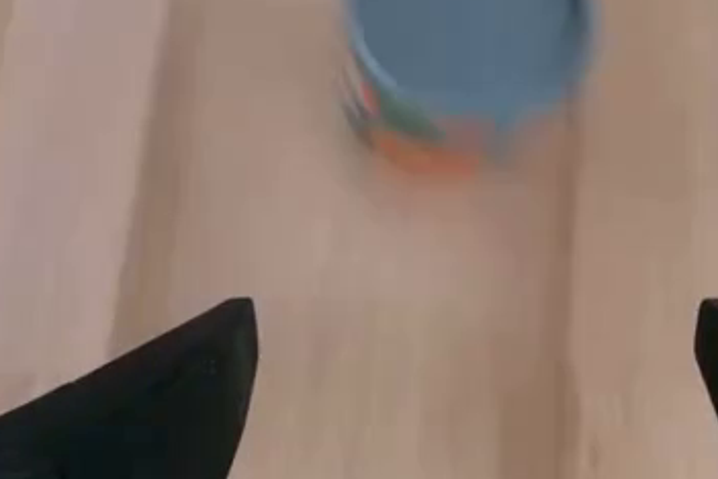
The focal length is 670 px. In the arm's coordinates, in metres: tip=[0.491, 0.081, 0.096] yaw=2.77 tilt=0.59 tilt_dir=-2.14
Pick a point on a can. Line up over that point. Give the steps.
Can: pixel (463, 29)
Going straight down, the gripper lands at: (419, 337)
Gap right in the picture ~ 0.004 m
Gap up in the picture ~ 0.076 m
Picture right, in the arm's axes = (cos(yaw), sin(yaw)) = (cos(2.77), sin(2.77)) = (-0.932, 0.363)
Picture up, in the arm's axes = (-sin(yaw), cos(yaw)) = (-0.363, -0.932)
Move = gap right * picture right + gap up * picture up = 0.004 * (-0.932, 0.363) + 0.076 * (-0.363, -0.932) = (-0.031, -0.069) m
New position = tip + move = (0.491, 0.081) + (-0.031, -0.069) = (0.460, 0.012) m
Length of the move = sqrt((-0.031)**2 + (-0.069)**2) = 0.076 m
Already lined up (within 0.02 m)? 0.076 >= 0.02, so no
